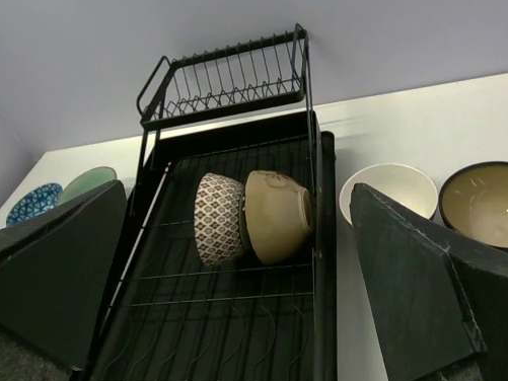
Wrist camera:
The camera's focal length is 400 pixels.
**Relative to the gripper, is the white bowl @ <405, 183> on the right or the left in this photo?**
right

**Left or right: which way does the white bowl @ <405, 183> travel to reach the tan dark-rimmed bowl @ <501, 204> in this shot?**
right

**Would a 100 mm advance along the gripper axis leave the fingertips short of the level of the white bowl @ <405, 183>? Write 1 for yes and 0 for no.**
1

